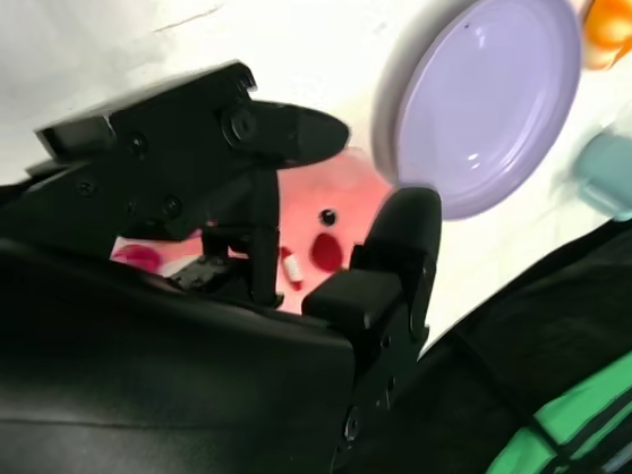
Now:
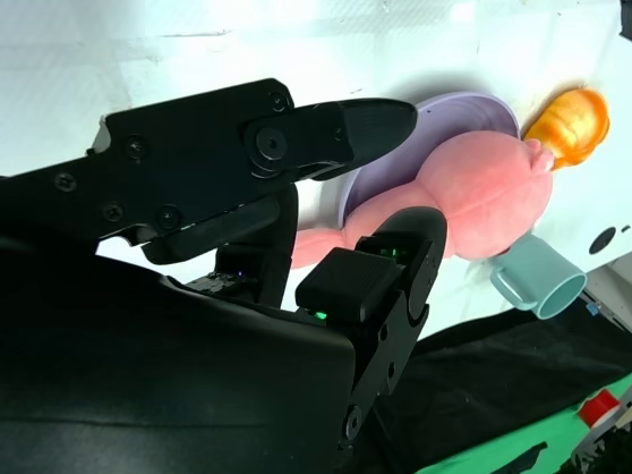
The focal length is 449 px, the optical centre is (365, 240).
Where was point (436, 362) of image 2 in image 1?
[535, 294]
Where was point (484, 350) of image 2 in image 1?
[584, 271]
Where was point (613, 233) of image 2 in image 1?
out of view
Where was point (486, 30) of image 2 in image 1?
out of view
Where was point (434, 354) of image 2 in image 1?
[529, 287]
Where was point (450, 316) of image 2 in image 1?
[541, 246]
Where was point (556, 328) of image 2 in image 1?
out of view
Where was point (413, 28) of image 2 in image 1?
out of view
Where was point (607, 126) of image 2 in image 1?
out of view
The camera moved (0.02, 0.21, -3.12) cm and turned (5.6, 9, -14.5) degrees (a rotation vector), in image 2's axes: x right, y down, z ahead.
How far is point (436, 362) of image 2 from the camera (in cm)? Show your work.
Match in image 1: (535, 294)
Lens distortion: small
Without the rotation = (535, 294) rotated by (-5.6, -9, 14.5) degrees = (438, 367)
Shift in y = 367 − 362 = 5 px, too small to triangulate
Depth ≈ 96.0 cm
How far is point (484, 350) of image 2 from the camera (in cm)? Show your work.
Match in image 1: (584, 271)
Lens distortion: small
Without the rotation = (584, 271) rotated by (-5.6, -9, 14.5) degrees = (487, 355)
Shift in y = 355 − 350 = 5 px, too small to triangulate
Depth ≈ 99.9 cm
